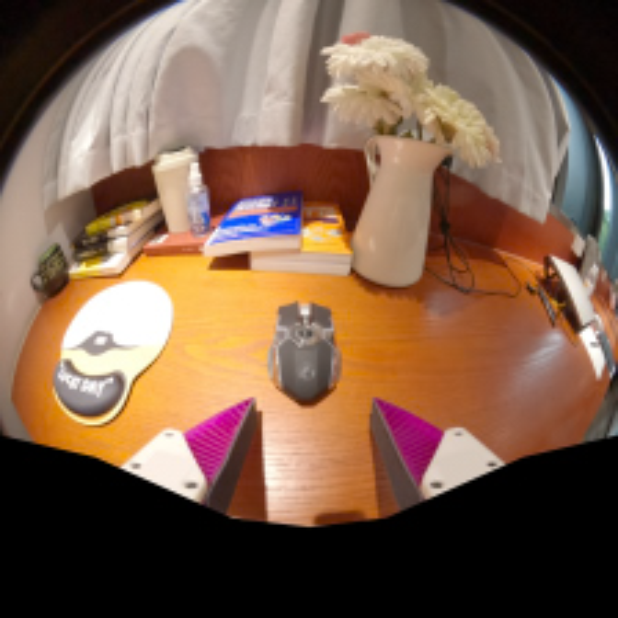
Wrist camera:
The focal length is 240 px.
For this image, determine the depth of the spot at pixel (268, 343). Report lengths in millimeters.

About 264 millimeters

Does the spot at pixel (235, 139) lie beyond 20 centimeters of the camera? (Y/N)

Y

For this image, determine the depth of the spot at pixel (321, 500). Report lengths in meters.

About 0.147 meters

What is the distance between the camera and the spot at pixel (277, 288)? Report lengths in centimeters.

About 33.5 centimeters

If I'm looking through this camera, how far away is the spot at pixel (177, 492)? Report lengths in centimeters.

About 5.5 centimeters

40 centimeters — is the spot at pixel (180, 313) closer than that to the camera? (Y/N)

Y

